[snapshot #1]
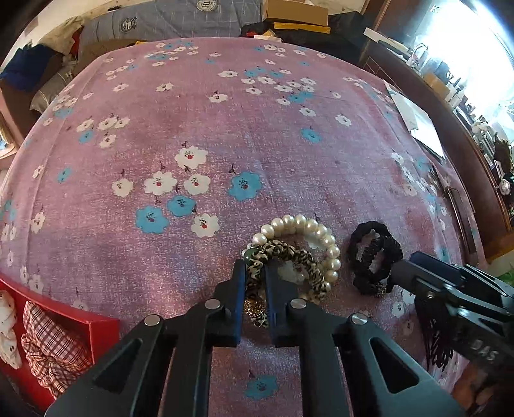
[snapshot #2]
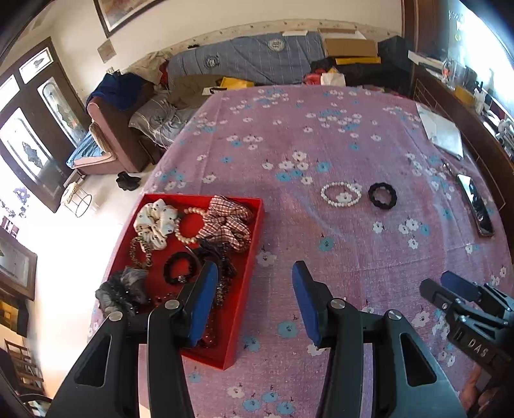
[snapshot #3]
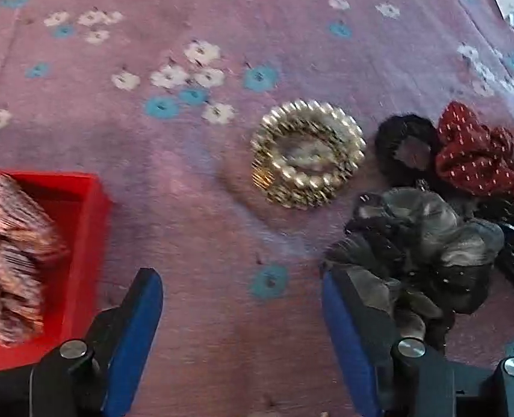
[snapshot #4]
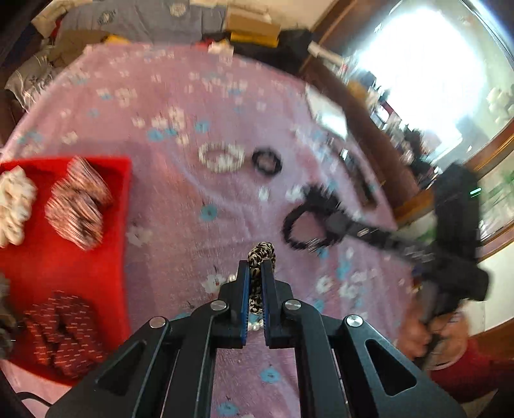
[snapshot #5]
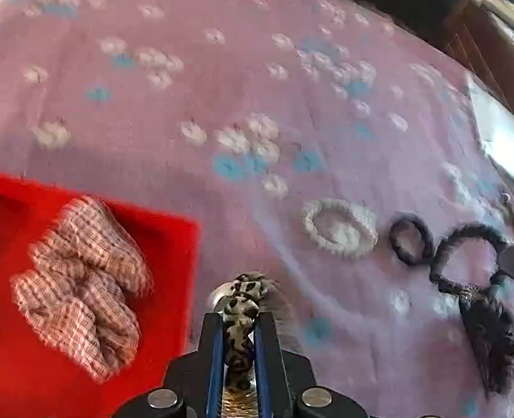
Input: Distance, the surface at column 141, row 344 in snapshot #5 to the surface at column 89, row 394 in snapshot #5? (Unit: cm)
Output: 4.5 cm
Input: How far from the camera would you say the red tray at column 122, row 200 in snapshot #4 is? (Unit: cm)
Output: 16.0 cm
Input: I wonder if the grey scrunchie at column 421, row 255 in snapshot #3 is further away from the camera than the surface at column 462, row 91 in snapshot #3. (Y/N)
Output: N
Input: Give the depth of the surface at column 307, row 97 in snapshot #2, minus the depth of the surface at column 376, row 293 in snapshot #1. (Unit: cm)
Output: 38.1 cm
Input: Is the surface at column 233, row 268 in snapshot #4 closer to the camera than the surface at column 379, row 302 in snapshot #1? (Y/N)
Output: N
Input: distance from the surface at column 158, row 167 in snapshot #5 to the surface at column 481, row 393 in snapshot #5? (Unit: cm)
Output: 35.8 cm
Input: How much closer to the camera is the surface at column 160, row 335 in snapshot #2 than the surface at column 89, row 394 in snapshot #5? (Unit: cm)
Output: 12.2 cm
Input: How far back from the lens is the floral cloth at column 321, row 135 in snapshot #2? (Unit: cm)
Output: 40.0 cm
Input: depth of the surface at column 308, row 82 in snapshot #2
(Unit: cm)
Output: 105.1 cm
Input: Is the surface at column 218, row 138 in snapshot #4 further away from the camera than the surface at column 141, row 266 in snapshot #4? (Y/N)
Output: Y
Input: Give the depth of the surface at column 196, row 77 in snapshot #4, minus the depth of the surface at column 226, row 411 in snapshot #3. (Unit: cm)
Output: 18.2 cm
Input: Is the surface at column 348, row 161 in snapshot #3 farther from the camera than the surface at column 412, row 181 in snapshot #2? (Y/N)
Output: N
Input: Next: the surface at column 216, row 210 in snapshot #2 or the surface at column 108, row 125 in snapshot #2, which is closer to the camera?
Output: the surface at column 216, row 210 in snapshot #2
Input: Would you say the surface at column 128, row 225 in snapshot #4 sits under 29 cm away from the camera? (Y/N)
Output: Y
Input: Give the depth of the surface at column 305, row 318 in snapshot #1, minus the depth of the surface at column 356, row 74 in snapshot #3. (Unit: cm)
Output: -21.3 cm
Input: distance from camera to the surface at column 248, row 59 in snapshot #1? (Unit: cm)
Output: 26.5 cm
